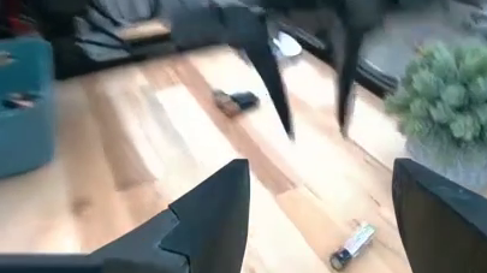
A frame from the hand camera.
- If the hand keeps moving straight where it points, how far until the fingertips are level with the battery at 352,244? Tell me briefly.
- To be level with the battery at 352,244, the gripper must still advance 17.2 cm.
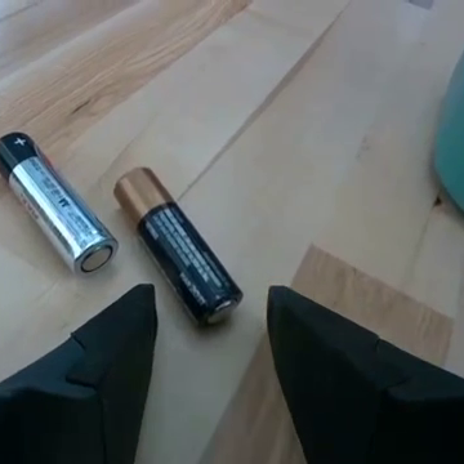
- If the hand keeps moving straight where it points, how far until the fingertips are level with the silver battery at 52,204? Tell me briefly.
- To be level with the silver battery at 52,204, the gripper must still advance 1.2 cm.
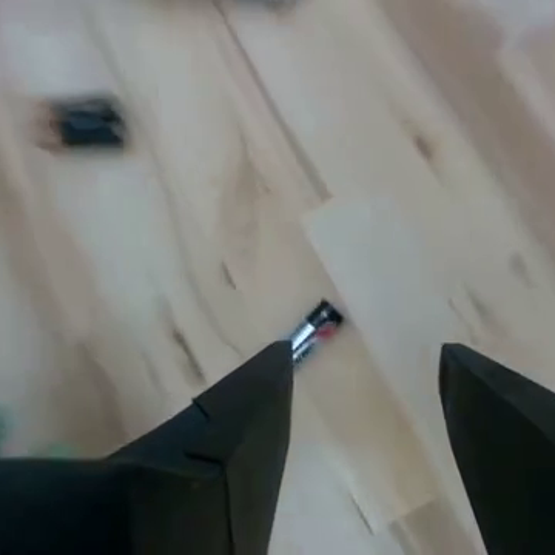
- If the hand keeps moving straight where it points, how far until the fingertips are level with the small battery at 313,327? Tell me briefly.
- To be level with the small battery at 313,327, the gripper must still advance 12.1 cm.
